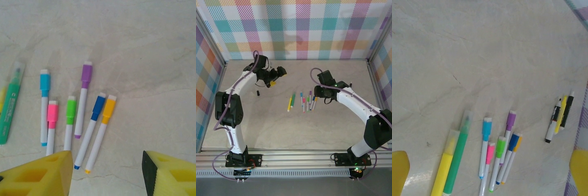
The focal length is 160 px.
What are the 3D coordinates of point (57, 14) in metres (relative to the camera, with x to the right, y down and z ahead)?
(-0.066, -0.138, 0.265)

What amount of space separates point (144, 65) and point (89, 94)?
0.092 meters

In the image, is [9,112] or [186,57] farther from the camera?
[9,112]

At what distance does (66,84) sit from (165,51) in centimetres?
15.6

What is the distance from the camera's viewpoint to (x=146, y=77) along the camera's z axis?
0.231 m

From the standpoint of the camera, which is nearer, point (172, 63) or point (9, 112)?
point (172, 63)

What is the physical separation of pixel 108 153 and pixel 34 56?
0.191 metres

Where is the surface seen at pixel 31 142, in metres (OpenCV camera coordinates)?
(-0.101, 0.068, 0.247)

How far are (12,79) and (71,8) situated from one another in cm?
15.0

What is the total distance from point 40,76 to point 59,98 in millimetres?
48

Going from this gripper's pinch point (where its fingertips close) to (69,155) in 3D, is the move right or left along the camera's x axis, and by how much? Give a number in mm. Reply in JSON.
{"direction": "left", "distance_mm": 21}

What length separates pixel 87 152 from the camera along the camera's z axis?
0.231 metres

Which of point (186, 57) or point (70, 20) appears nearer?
point (186, 57)

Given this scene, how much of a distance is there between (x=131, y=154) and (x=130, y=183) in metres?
0.040

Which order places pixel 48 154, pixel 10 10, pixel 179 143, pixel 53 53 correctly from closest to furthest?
pixel 179 143, pixel 48 154, pixel 53 53, pixel 10 10

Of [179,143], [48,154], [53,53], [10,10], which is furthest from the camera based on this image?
[10,10]

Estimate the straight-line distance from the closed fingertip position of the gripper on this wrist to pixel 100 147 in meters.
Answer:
0.142

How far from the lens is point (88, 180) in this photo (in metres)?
0.227

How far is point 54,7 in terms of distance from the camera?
0.267 m

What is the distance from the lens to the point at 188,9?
0.761 feet

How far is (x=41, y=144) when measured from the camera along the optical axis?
0.801ft

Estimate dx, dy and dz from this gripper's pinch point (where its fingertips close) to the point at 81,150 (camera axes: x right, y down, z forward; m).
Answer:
(-0.029, 0.038, 0.133)

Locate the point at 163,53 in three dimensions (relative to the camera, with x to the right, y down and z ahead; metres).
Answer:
(0.097, -0.066, 0.230)

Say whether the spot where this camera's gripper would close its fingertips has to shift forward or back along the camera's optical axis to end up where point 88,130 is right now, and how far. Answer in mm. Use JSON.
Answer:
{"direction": "forward", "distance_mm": 134}

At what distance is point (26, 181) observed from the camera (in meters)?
0.071

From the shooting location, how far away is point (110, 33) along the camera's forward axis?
24.7cm

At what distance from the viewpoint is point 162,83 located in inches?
8.89
